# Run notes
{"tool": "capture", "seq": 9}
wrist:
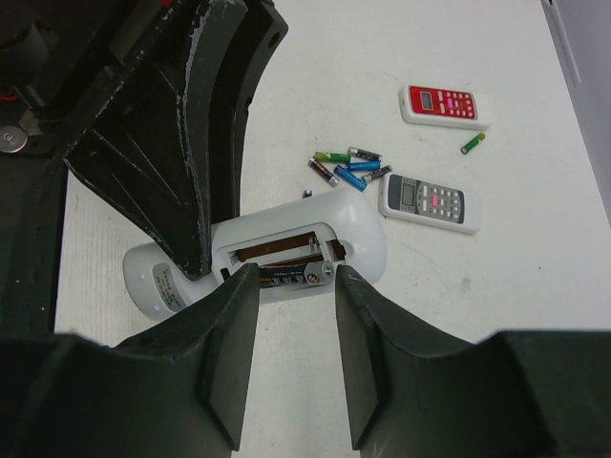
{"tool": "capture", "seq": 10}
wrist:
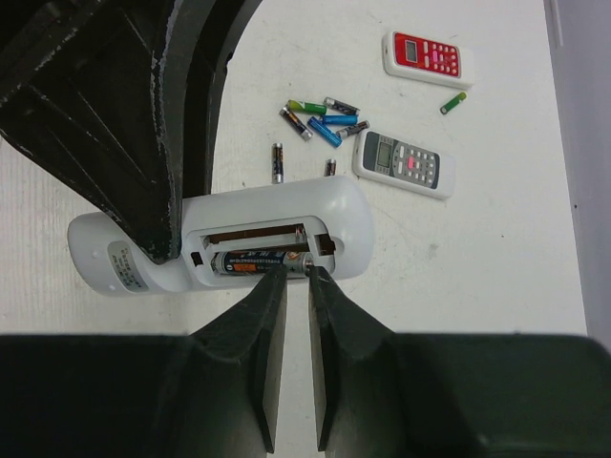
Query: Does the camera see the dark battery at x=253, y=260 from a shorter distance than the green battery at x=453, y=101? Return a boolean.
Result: true
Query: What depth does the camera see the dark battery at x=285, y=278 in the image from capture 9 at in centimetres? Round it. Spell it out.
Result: seventeen centimetres
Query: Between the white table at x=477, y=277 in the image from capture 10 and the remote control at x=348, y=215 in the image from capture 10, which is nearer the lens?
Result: the remote control
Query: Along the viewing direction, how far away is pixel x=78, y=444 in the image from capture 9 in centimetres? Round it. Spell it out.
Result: four centimetres
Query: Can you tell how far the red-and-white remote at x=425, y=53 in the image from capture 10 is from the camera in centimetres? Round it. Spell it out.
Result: forty-six centimetres
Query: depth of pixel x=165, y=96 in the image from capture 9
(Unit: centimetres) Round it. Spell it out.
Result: fifteen centimetres
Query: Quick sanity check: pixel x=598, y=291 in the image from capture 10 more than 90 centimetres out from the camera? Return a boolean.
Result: false
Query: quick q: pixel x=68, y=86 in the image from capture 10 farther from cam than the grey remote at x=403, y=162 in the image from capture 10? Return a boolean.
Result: false
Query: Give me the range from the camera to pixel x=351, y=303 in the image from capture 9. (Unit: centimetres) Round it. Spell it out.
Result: eleven centimetres
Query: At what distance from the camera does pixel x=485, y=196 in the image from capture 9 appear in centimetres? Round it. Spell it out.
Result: forty-nine centimetres
